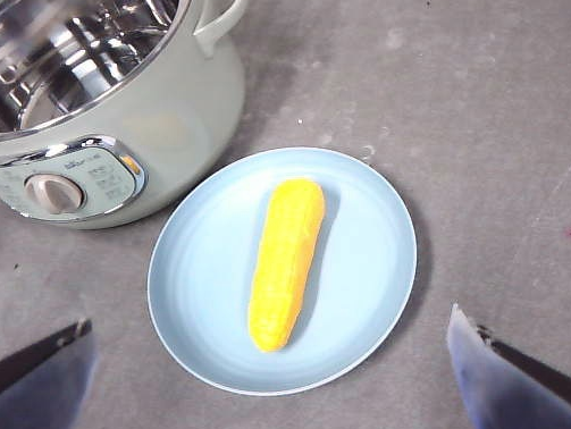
the plate at x=364, y=208 depth (cm): 39
the corn at x=287, y=263 z distance from camera (cm): 35
point x=72, y=250 distance to camera (cm): 45
the open steamer at x=170, y=110 depth estimate (cm): 37
nearer the camera, point x=294, y=296 or point x=87, y=312: point x=294, y=296
real distance the corn at x=287, y=263 to the open steamer at x=170, y=110 (cm): 14
point x=145, y=372-point x=48, y=413 closer to camera: point x=48, y=413
camera range to point x=332, y=279 (cm): 37
